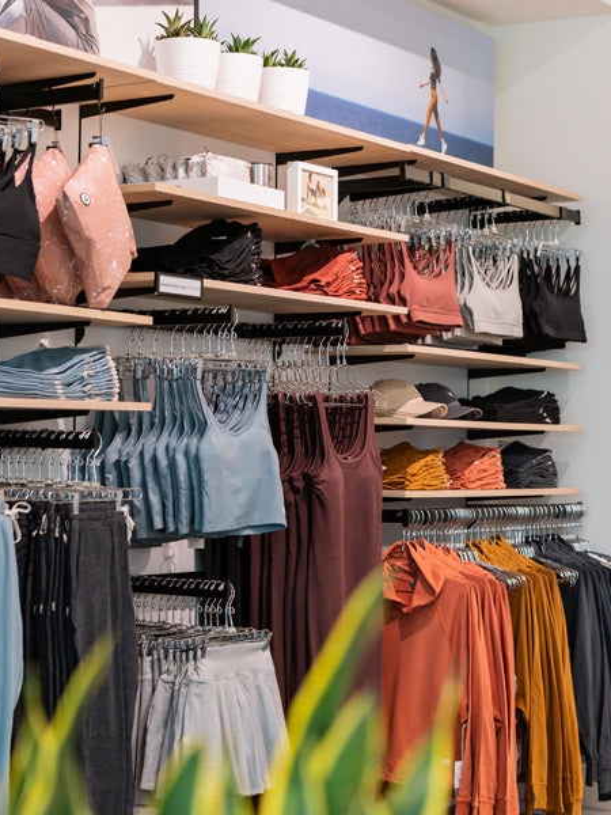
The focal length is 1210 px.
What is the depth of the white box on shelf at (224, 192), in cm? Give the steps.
Edge pixels: (167, 181), (284, 204)
True span ≈ 39.3 cm
Span in pixels = √((284 - 167)² + (204 - 181)²) = 119 px
Distance = focal length · true span / span in pixels = 1210 · 39.3 / 119 = 399.6 cm
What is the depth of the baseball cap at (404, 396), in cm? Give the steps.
Edge pixels: (374, 406), (447, 406)
True span ≈ 29.4 cm
Span in pixels = 447 - 374 = 73 px
Distance = focal length · true span / span in pixels = 1210 · 29.4 / 73 = 487.3 cm
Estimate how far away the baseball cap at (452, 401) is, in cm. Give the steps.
Edge pixels: (418, 383), (472, 420)
True span ≈ 28.1 cm
Span in pixels = √((472 - 418)² + (420 - 383)²) = 65 px
Distance = focal length · true span / span in pixels = 1210 · 28.1 / 65 = 523.1 cm
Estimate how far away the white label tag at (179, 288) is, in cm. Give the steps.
Edge pixels: (155, 284), (203, 290)
True span ≈ 14.9 cm
Span in pixels = √((203 - 155)² + (290 - 284)²) = 48 px
Distance = focal length · true span / span in pixels = 1210 · 14.9 / 48 = 375.6 cm
